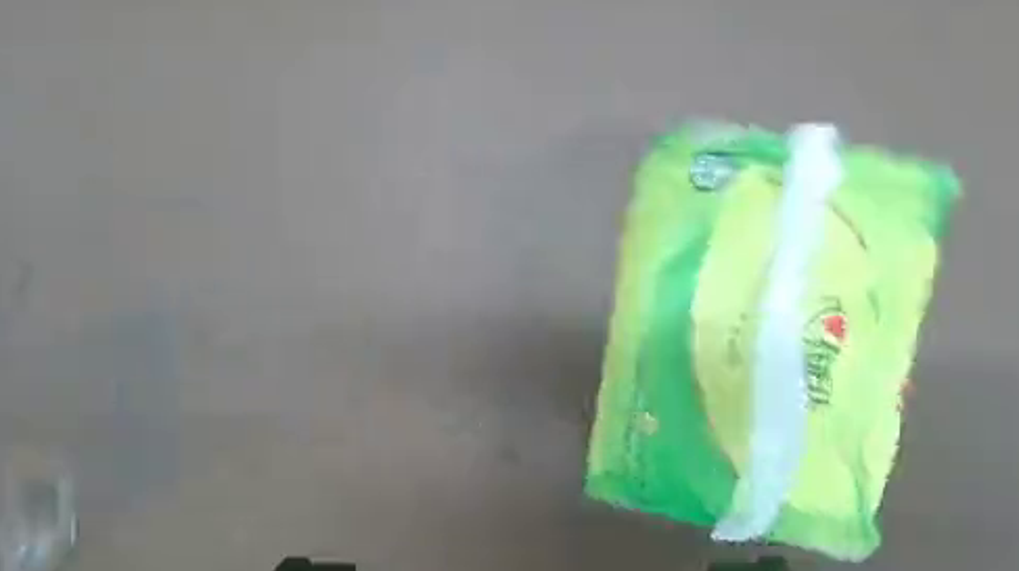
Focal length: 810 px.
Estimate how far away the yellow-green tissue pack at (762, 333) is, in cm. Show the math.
Actual size ~ 12.8 cm
Edges: (716, 539), (810, 125)
Size in the image = sqrt((810 - 716)**2 + (539 - 125)**2) = 425 px
Depth = focal length * actual size / size in the image = 810 * 12.8 / 425 = 24.4 cm
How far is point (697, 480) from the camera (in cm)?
25.3
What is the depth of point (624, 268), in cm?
27.0
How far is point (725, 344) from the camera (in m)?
0.249
